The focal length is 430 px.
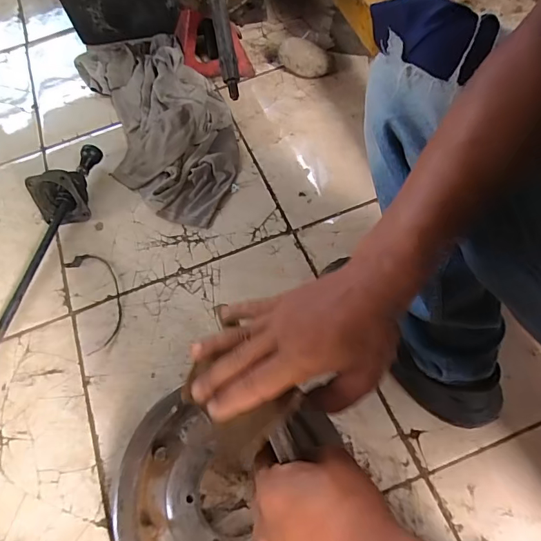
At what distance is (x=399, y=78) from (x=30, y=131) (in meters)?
0.807

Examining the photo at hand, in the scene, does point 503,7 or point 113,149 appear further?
point 503,7

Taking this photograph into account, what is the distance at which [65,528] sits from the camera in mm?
575

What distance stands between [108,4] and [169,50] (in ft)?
0.681

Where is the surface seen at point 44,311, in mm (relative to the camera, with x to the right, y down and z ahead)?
(-383, 67, 702)

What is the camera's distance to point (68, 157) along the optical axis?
843 mm

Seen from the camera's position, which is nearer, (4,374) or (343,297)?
(343,297)

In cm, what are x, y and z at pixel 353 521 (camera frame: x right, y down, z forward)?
(4.7, 14.5, 27.3)

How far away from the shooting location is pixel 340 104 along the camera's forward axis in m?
0.878

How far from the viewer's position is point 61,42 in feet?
3.237

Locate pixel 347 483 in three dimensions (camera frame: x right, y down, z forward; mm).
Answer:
(47, 132, 290)

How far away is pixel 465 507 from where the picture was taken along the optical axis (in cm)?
58.6

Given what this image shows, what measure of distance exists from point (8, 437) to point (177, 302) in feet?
1.023

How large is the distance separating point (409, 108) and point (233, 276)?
425mm

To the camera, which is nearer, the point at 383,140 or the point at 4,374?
the point at 383,140

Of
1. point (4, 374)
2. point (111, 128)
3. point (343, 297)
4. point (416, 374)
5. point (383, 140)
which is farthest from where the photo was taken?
point (111, 128)

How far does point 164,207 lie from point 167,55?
0.335 metres

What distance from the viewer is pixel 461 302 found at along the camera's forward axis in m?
0.494

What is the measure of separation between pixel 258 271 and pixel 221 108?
363 millimetres

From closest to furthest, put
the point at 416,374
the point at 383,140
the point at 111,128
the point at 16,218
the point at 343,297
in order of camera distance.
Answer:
the point at 343,297, the point at 383,140, the point at 416,374, the point at 16,218, the point at 111,128

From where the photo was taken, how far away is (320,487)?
285mm

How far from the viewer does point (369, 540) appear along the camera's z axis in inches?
10.46

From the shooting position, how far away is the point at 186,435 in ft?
1.973
